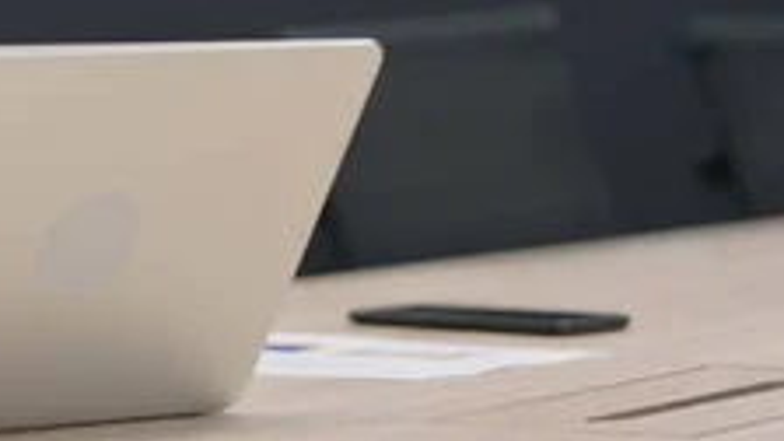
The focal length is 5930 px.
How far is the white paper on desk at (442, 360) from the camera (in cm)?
408.5
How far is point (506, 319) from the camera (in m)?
4.464
